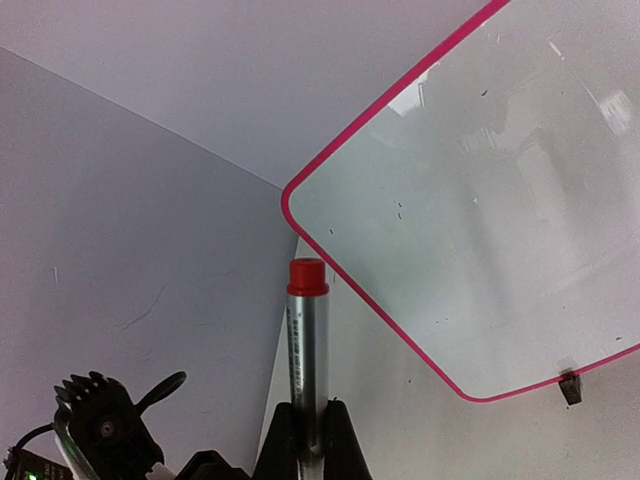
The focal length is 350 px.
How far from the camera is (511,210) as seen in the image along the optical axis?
18.5 centimetres

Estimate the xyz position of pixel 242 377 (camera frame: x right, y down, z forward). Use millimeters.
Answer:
(-140, 274, 644)

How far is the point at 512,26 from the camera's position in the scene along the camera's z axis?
0.129 metres

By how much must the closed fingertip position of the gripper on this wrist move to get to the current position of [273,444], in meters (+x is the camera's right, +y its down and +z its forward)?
(-0.011, -0.004, -0.024)

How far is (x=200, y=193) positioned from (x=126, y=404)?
0.633 meters

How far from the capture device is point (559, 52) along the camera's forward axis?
0.126 m

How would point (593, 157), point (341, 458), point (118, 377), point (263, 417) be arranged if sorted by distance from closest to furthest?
point (341, 458), point (593, 157), point (118, 377), point (263, 417)

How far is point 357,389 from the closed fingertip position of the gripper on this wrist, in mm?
408

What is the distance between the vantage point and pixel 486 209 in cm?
19.1

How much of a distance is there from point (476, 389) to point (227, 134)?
63.6 centimetres

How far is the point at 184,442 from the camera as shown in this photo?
536 mm

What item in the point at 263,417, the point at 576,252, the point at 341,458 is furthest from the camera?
the point at 263,417

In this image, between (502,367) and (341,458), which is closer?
(341,458)

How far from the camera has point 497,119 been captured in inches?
6.30

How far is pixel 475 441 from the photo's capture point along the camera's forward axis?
11.48 inches

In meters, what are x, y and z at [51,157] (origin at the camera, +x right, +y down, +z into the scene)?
(-0.509, -0.162, 0.526)

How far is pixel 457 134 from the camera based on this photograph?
173 mm

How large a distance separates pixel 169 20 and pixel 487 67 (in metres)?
0.510

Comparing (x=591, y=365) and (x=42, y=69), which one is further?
(x=42, y=69)

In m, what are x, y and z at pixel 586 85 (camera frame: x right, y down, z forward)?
(0.144, -0.081, 0.128)

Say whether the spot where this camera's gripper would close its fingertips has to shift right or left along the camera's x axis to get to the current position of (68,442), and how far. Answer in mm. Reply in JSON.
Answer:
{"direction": "left", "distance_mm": 97}

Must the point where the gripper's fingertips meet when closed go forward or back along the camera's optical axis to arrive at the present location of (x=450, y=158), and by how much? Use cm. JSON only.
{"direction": "forward", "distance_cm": 8.9}

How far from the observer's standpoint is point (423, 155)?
188 mm

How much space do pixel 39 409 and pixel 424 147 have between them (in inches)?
25.83

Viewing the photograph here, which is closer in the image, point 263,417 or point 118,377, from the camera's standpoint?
point 118,377

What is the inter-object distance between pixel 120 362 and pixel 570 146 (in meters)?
0.663

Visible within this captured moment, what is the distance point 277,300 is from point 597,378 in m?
0.622
